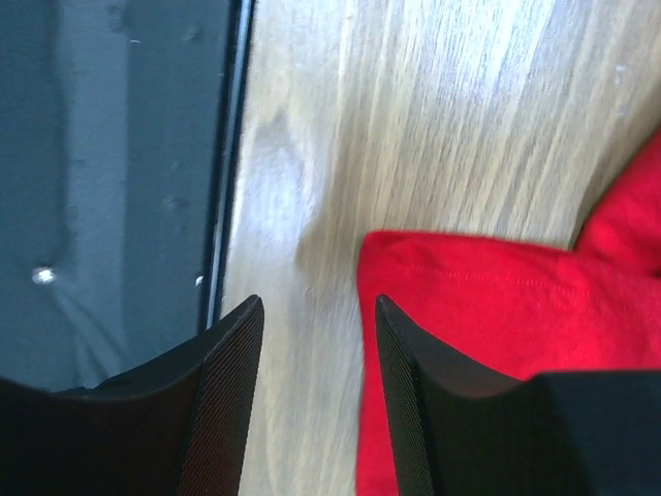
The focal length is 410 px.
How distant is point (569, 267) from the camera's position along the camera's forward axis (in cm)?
16.1

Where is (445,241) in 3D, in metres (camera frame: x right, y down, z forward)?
(0.045, -0.004, 0.164)

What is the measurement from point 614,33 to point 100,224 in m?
0.21

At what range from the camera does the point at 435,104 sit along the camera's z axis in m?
0.15

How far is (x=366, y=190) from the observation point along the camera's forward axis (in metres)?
0.16

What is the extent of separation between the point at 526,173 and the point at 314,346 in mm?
117

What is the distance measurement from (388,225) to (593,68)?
0.09 m

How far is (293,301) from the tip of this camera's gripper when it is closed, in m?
0.04

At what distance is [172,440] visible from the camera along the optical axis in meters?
0.07

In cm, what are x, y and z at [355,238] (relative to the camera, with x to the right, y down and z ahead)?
(0.9, -0.5, 17.1)

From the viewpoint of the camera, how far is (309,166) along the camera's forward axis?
0.537 ft

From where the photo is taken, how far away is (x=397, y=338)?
0.331ft

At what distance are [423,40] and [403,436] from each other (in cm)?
12.9

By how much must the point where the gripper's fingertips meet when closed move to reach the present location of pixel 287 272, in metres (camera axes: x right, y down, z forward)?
(-0.014, -0.010, 0.031)

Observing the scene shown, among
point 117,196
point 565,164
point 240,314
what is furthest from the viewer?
point 117,196

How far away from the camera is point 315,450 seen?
21.0 cm

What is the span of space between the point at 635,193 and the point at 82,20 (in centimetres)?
21.9

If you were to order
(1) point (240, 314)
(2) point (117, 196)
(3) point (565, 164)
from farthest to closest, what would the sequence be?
(2) point (117, 196)
(3) point (565, 164)
(1) point (240, 314)

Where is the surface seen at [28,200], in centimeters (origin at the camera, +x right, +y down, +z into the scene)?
(-13.9, -2.2, 18.3)

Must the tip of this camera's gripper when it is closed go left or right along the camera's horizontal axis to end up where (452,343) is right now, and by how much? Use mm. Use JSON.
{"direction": "right", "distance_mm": 59}

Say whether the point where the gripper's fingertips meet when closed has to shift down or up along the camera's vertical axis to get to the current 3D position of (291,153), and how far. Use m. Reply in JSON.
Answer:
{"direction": "up", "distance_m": 0.058}

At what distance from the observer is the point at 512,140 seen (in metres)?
0.15

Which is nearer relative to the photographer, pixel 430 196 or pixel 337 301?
pixel 430 196

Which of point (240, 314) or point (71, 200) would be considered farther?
point (71, 200)

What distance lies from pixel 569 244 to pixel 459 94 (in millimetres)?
73

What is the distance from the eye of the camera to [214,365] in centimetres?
8.9
